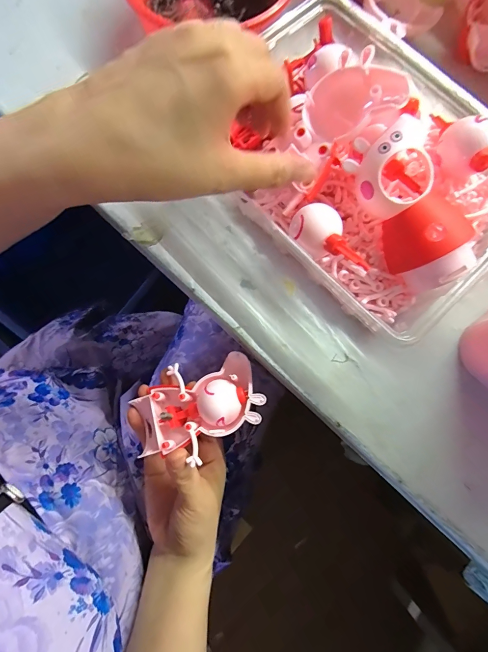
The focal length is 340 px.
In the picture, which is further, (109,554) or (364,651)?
(364,651)

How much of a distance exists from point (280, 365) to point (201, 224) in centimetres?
12.2

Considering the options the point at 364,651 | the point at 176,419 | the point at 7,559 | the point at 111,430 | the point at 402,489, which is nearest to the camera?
the point at 7,559

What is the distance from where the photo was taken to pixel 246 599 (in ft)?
2.710

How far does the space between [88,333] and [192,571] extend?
1.042ft

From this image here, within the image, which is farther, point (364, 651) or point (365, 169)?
point (364, 651)

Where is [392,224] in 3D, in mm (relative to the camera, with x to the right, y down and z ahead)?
(95, -65, 215)

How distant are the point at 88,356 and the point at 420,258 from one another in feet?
1.312

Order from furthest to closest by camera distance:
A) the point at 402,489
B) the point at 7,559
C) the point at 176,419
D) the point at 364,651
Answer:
the point at 364,651 → the point at 176,419 → the point at 402,489 → the point at 7,559

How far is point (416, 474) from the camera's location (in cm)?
22.5

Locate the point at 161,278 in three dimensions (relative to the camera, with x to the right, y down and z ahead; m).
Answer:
(-0.168, -0.098, 0.688)

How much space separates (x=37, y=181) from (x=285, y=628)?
1015 mm

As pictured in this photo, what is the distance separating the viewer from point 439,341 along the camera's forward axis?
242 millimetres

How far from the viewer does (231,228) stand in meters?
0.259

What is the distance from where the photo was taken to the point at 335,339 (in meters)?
0.244

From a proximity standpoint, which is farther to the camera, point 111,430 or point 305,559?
point 305,559

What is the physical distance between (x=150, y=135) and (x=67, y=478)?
0.280 metres

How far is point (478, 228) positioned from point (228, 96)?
0.621ft

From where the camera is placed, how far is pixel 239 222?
0.853 feet

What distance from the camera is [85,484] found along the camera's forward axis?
0.293 meters

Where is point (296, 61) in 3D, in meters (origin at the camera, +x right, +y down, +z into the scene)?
(0.041, -0.207, 0.263)

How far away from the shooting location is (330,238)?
21.1 cm

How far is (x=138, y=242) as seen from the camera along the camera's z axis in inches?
9.93
